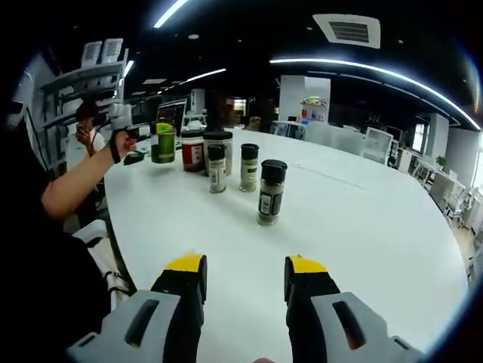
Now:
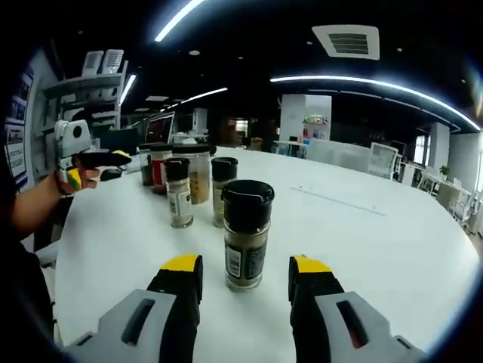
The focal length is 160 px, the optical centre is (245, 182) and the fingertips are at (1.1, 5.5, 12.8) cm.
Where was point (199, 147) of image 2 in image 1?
[225, 135]
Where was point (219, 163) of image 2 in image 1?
[245, 148]
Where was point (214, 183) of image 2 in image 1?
[242, 161]
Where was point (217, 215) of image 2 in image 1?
[244, 183]
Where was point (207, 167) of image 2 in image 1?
[230, 149]
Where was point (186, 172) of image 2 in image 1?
[223, 154]
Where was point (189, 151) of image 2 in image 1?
[217, 138]
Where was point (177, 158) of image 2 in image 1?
[216, 144]
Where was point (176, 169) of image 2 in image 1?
[217, 152]
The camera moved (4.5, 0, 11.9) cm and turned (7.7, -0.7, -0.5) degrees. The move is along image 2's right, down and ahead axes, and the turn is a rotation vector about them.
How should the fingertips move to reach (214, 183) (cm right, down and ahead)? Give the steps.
Match in image 1: (242, 161)
Lens distortion: small
With the camera's turn undone = (242, 161) rotated by (-7.7, 0.7, 0.5) degrees = (244, 183)
Disparity in x = 244 − 214 = 30 px
Pixels from centre = 244 − 245 = -1 px
Depth = (focal length × move right − pixels from centre × move ahead) ÷ disparity = (160 × 4.5 − (-1) × 11.9) ÷ 30 = (720 − (-11.9)) ÷ 30 = 731.9 ÷ 30 = 24.4 cm
Right of the camera = (x − centre x) × depth ÷ focal length = (214 − 245) × 24.4 ÷ 160 = -4.7 cm
Down from the camera = (y − centre y) × depth ÷ focal length = (183 − 182) × 24.4 ÷ 160 = 0.2 cm
Offset = (right, down, depth) − fingertips = (-4.7, 0.2, 24.4) − (1.1, 5.5, 12.8) = (-5.8, -5.3, 11.6) cm
Would the fingertips close on that exact spot? no
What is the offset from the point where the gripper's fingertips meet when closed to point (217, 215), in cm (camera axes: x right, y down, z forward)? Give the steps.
Match in image 1: (244, 183)
Lens distortion: small
With the camera's turn undone = (244, 183) rotated by (-7.7, 0.7, 0.5) degrees = (246, 205)
Disparity in x = 246 − 217 = 29 px
Pixels from centre = 246 − 245 = 1 px
Depth = (focal length × move right − pixels from centre × move ahead) ÷ disparity = (160 × 4.5 − 1 × 11.9) ÷ 29 = (720 − 11.9) ÷ 29 = 708.1 ÷ 29 = 24.4 cm
Right of the camera ≈ -4.3 cm
Down from the camera ≈ 5.3 cm
Offset = (right, down, depth) − fingertips = (-4.3, 5.3, 24.4) − (1.1, 5.5, 12.8) = (-5.4, -0.2, 11.6) cm
Would the fingertips close on that exact spot? no
